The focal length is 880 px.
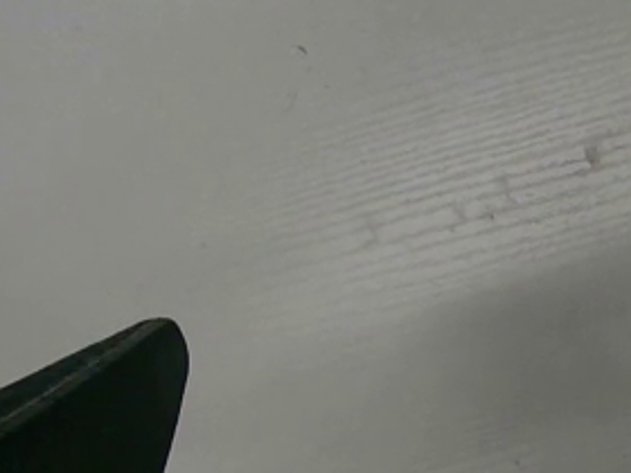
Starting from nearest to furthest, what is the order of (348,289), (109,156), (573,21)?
(573,21) < (348,289) < (109,156)

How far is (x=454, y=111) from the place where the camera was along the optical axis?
0.285 meters

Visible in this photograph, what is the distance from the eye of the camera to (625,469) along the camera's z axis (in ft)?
0.880

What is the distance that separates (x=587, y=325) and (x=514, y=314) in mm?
23

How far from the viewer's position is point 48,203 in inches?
13.00

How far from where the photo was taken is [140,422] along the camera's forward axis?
0.463ft

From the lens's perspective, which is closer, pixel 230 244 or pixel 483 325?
pixel 483 325

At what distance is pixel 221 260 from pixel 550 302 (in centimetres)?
11.2

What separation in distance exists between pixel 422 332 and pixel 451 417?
0.030 m

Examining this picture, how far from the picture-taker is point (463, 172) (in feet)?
0.932

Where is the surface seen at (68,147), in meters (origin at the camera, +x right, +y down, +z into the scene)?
(-0.085, -0.031, 0.328)

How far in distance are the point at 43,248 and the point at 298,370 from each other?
0.102 m

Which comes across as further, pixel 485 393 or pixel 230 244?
pixel 230 244

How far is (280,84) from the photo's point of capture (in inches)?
11.94

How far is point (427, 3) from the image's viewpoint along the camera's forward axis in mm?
288

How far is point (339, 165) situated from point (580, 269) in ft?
0.284

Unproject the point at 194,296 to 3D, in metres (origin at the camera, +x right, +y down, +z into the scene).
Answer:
(-0.040, 0.020, 0.313)

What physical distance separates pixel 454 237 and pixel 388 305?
31 mm

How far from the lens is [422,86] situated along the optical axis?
28.8 centimetres

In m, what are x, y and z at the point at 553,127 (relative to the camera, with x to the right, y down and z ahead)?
(0.076, -0.035, 0.275)

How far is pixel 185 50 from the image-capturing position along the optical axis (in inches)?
12.36

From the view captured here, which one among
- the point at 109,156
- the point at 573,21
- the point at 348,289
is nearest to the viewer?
the point at 573,21

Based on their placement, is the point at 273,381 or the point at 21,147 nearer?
the point at 273,381
